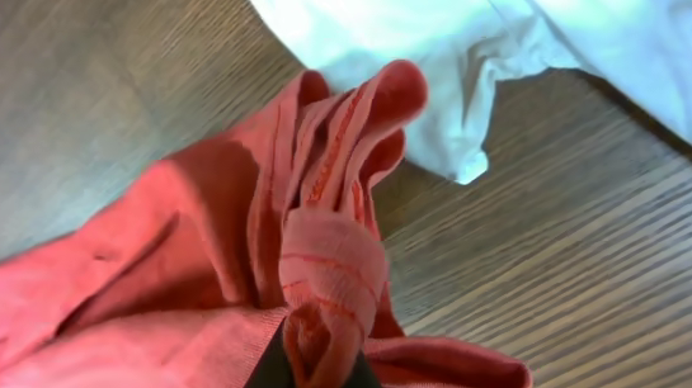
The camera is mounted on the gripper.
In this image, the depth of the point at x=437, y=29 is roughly 6.9 in.
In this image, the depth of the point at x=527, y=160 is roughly 7.5 in.
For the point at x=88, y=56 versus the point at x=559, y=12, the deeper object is the point at x=88, y=56.
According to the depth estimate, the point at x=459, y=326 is 8.5 in from the camera.
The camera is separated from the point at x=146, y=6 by 7.9 in.
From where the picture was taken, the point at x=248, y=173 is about 7.8 in away.
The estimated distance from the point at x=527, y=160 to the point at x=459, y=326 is 3.5 in.
